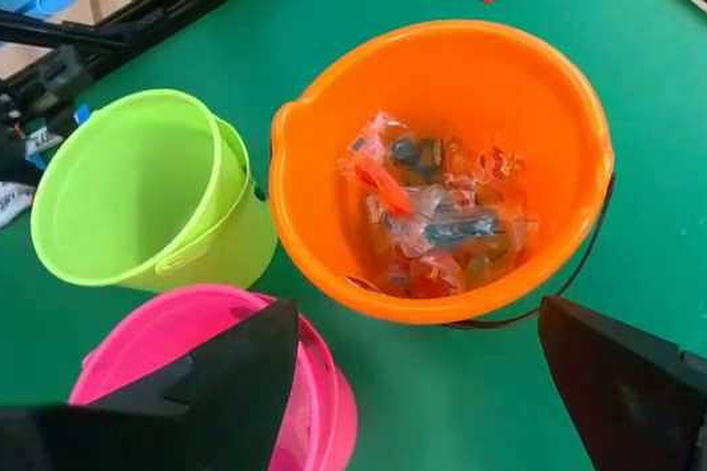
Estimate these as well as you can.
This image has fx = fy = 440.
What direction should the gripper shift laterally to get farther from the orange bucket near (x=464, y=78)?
left
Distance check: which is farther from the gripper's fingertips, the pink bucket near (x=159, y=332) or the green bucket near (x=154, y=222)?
green bucket
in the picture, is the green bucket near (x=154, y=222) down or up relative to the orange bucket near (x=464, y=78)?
down
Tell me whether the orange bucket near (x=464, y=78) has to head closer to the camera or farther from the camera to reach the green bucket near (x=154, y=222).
farther
